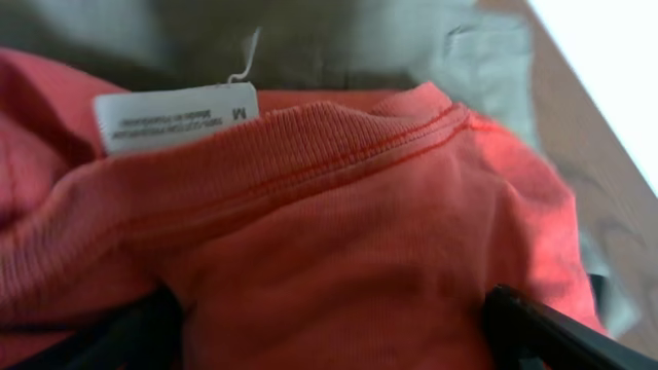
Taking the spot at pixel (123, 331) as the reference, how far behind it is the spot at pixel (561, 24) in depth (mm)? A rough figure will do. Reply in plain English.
Depth difference is 202 mm.

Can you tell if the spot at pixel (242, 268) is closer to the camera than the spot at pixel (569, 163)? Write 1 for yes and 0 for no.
1

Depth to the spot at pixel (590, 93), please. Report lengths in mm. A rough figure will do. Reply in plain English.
310 mm from the camera.

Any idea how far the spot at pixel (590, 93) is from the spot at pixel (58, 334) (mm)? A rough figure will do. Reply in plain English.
My estimate is 403 mm.

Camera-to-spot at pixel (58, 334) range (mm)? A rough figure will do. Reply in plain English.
I'd estimate 70 mm.

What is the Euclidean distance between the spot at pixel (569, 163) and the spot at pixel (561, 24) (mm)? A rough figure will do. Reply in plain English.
Best guess: 122 mm.

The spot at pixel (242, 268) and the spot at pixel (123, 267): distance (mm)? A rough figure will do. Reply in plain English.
That's roughly 27 mm.

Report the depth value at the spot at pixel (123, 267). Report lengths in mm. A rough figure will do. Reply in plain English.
Looks like 77 mm.

